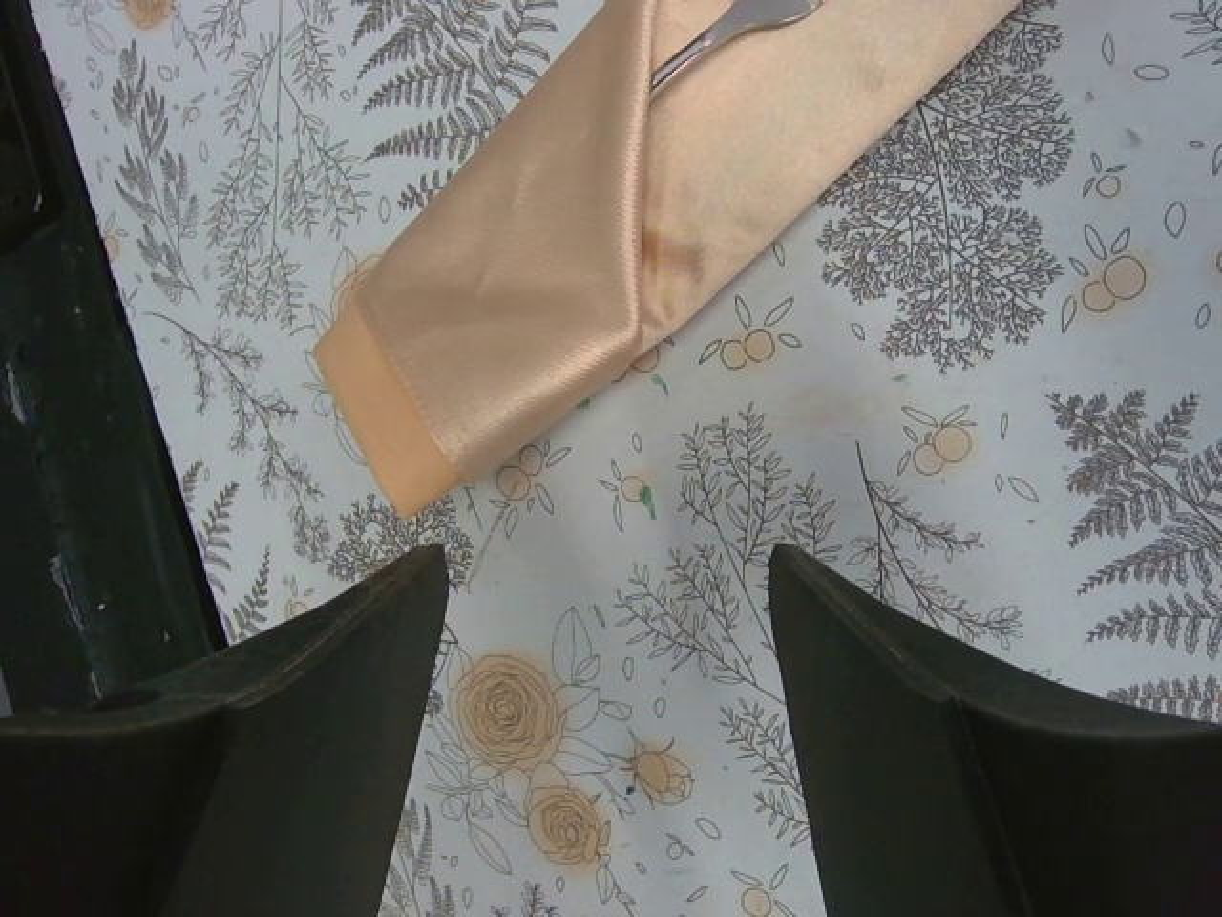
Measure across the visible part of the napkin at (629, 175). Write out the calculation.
Real size ≈ 8.5 cm
Edge pixels: (539, 83), (730, 279)
Apparent size = sqrt((730 - 539)^2 + (279 - 83)^2) = 274 px
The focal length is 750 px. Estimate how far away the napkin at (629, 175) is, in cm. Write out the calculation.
Distance from the camera = focal length * real size / apparent size = 750 * 8.5 / 274 = 23.3 cm
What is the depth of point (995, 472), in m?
0.205
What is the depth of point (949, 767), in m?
0.070
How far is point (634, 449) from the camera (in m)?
0.238
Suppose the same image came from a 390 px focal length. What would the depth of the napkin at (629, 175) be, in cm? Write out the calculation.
Distance from the camera = focal length * real size / apparent size = 390 * 8.5 / 274 = 12.1 cm
